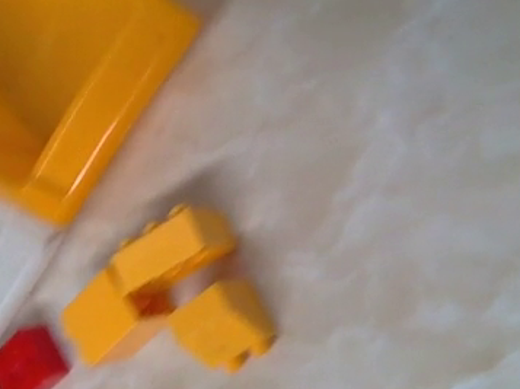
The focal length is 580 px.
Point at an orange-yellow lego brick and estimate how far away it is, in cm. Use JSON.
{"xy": [225, 327], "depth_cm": 24.4}
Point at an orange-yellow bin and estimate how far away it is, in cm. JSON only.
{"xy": [8, 35], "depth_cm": 34.2}
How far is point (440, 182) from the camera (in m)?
0.232
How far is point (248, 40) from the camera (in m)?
0.272
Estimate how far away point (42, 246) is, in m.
0.286
